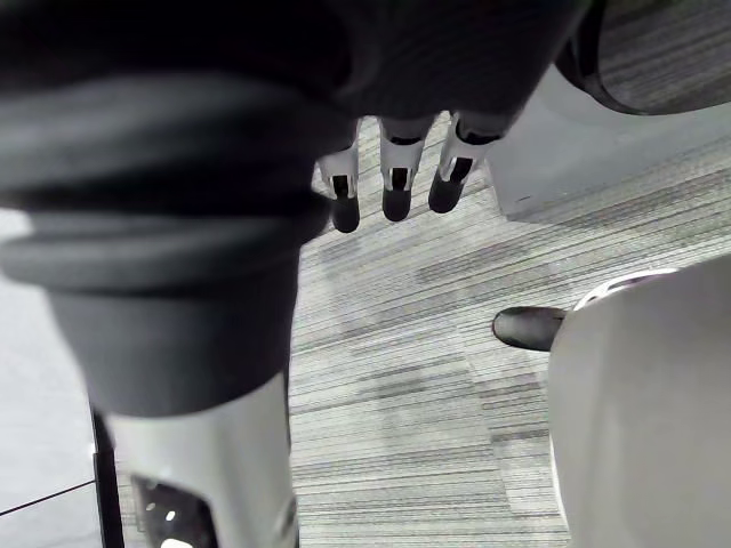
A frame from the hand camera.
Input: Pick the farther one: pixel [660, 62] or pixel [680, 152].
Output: pixel [680, 152]
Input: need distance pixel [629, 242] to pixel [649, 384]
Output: 46.5 cm
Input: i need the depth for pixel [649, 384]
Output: 16.5 cm
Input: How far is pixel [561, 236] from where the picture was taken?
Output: 56.4 cm
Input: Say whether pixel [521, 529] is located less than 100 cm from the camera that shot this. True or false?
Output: true
